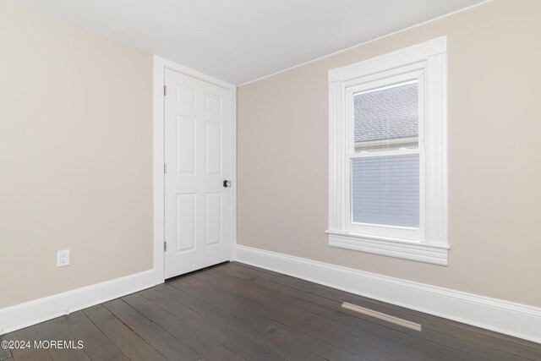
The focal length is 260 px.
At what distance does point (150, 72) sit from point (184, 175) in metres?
1.12

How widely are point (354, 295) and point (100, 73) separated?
3.06 meters

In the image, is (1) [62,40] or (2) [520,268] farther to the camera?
(1) [62,40]

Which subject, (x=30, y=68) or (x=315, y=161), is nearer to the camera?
(x=30, y=68)

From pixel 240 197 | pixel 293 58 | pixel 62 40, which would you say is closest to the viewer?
pixel 62 40

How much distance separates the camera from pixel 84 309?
217cm

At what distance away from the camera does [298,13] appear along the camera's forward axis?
6.77 feet

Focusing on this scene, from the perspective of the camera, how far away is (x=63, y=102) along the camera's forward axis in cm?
215

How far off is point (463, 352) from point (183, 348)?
1739mm

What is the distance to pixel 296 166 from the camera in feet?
9.87

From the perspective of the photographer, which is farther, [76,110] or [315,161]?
[315,161]

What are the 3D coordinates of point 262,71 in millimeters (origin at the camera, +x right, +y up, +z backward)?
(-95, 1294, -3139)

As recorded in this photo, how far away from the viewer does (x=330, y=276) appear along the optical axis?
8.83 ft

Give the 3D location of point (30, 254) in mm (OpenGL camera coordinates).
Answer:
(-1789, -555, -1976)

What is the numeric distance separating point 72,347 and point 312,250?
2090 mm

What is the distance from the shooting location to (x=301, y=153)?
9.73 feet

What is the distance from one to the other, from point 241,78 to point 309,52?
1.00 metres

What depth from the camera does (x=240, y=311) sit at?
84.7 inches

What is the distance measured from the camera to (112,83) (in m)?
2.43

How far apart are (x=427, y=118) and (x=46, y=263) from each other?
10.6 ft

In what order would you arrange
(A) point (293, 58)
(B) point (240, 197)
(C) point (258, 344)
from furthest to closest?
(B) point (240, 197) → (A) point (293, 58) → (C) point (258, 344)

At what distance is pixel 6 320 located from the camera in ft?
6.05

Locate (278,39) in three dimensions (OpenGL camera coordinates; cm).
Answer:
(7, 130, -244)
